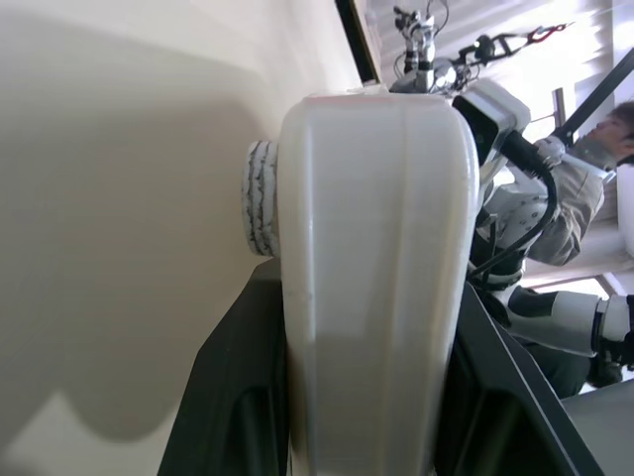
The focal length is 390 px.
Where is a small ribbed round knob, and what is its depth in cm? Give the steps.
Position in the image: (261, 197)
Opposite edges: (258, 141), (260, 255)
Span in the image = sqrt((260 - 258)^2 + (255 - 141)^2) = 114 px
True span ≈ 2.0 cm
Depth = focal length * true span / span in the image = 390 * 2.0 / 114 = 6.8 cm
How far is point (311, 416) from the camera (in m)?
0.06
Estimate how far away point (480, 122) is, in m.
0.23
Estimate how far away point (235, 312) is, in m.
0.07
